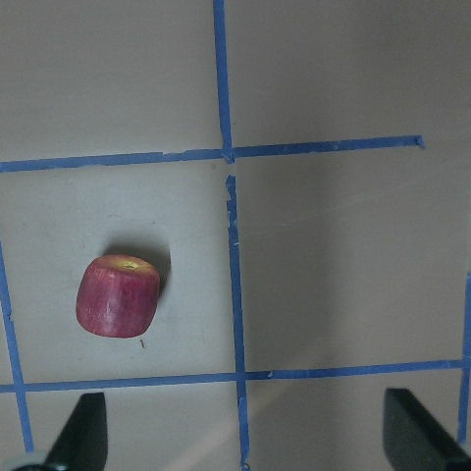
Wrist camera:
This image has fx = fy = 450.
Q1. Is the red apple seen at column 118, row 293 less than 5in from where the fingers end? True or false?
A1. false

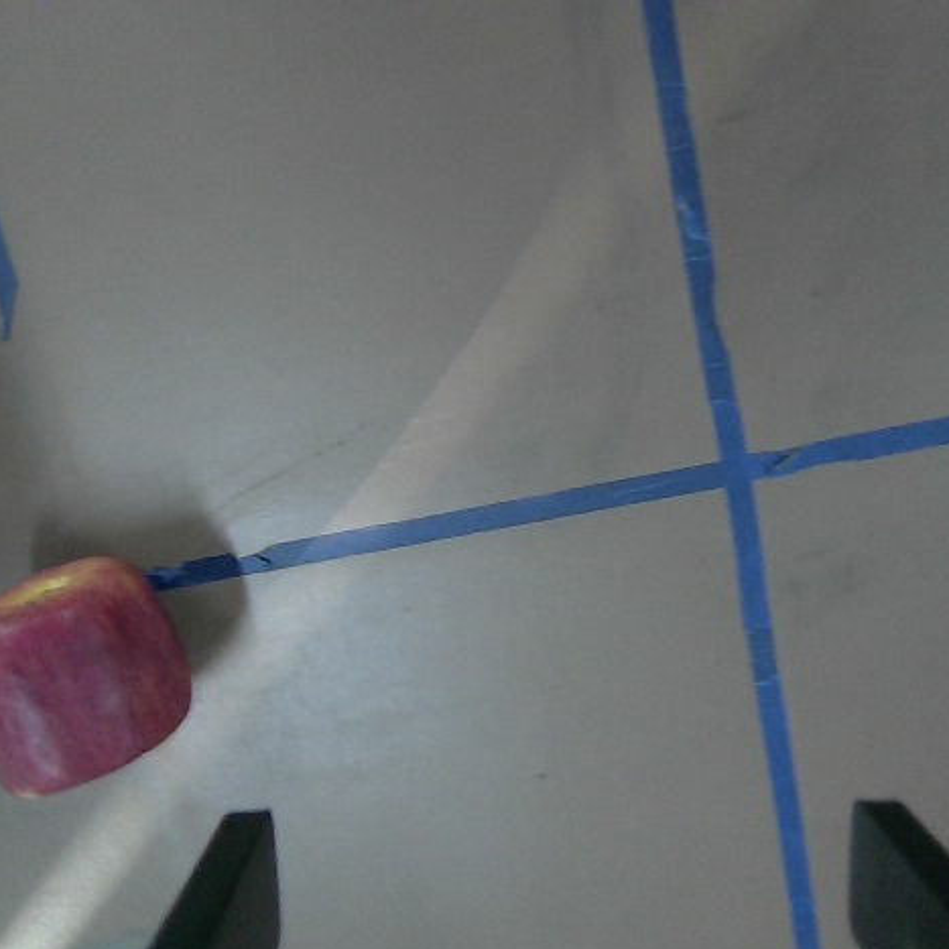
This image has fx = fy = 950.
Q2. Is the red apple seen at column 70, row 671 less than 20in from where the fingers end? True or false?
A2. true

